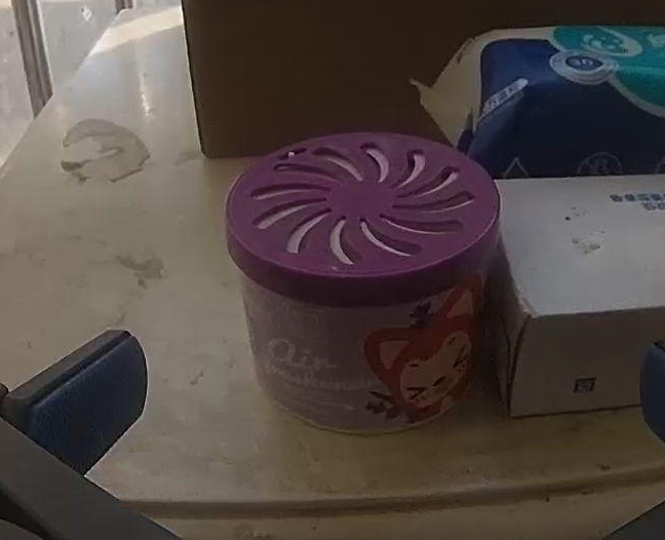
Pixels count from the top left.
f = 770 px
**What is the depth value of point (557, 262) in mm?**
185 mm.

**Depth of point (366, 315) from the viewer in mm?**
170 mm.

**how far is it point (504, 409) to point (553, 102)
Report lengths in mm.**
89 mm.

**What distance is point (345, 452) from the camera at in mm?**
188 mm.

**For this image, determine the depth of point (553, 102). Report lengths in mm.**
217 mm.

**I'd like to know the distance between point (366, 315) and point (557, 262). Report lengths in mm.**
51 mm.

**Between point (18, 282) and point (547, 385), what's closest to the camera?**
Point (547, 385).

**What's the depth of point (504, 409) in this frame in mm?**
195 mm.

